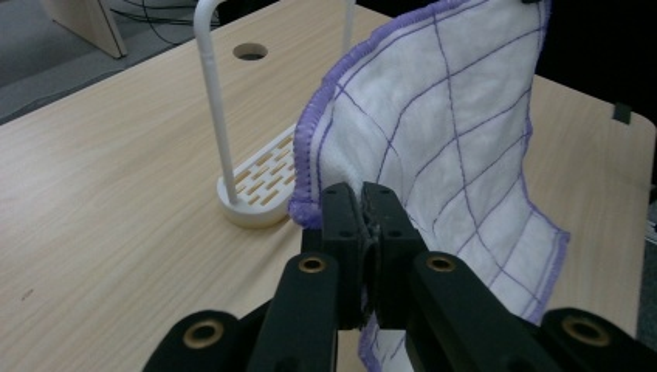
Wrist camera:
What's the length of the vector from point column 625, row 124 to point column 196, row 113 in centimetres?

55.0

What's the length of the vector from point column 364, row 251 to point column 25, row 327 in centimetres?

27.8

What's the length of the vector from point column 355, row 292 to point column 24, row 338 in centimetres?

27.2

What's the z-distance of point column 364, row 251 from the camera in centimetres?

8.4

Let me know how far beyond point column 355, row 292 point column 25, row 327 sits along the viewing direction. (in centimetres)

15.4

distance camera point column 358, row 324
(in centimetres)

8.0

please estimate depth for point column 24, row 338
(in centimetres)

22.8

